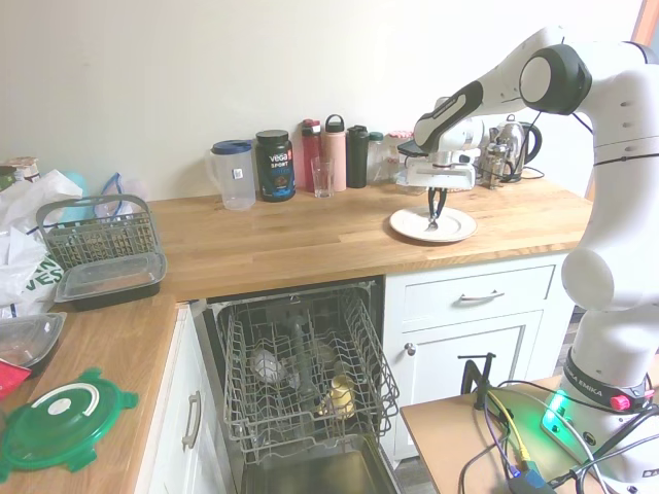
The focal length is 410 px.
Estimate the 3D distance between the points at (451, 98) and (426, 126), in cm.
9.9
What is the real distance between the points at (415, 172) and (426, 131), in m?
0.208
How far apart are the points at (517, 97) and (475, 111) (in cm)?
9.0
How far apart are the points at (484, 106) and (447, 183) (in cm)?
35.6
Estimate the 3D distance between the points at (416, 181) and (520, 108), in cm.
39.9
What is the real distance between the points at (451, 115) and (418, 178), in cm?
29.7
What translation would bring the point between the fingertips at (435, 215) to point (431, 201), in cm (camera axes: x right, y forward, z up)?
-1.7, -3.0, 4.1
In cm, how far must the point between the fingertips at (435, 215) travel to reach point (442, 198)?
6.4
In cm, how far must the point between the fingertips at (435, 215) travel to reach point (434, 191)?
8.1
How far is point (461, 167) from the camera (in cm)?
115.7
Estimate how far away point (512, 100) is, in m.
0.819
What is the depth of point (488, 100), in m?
0.845
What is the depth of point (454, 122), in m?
0.924
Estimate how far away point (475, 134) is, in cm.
102.3
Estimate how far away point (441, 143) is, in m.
1.013
